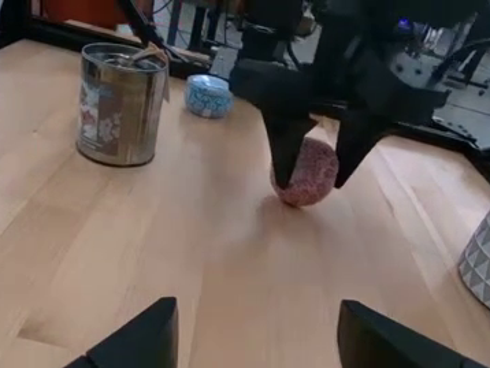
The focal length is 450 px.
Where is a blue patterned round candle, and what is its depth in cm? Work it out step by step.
Location: (210, 96)
Endpoints: (209, 75), (209, 116)
Span in pixels = 116 - 75 = 41 px
True span: about 5.1 cm
Depth = focal length * true span / span in pixels = 450 * 5.1 / 41 = 56.0 cm
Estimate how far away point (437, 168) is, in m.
0.627
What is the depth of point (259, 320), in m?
0.296
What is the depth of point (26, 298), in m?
0.264
